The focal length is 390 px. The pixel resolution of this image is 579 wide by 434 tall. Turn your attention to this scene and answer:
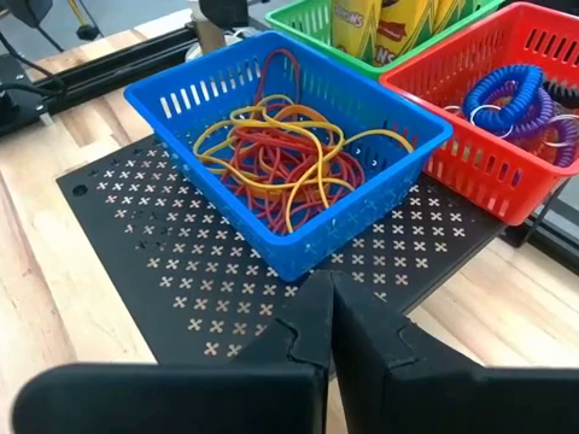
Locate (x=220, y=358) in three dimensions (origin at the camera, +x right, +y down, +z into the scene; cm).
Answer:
(-3.2, 6.6, 18.2)

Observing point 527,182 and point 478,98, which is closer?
point 527,182

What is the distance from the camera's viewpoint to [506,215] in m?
0.211

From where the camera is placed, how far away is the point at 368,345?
0.067 metres

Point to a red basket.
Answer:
(543, 72)

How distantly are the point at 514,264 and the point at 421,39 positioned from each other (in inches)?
8.92

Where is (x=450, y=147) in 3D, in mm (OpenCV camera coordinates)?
(88, -38, 210)

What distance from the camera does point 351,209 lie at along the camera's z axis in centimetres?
17.8

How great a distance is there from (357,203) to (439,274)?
70mm

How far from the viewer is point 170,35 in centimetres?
65.6

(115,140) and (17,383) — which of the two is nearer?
(17,383)

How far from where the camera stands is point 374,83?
0.217 m

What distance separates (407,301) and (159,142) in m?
0.208

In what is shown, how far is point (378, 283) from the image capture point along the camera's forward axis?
0.659 feet

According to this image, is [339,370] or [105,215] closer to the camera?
[339,370]

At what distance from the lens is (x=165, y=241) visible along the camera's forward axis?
230 millimetres

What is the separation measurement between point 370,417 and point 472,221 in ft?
0.599

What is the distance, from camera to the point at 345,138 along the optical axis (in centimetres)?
25.1
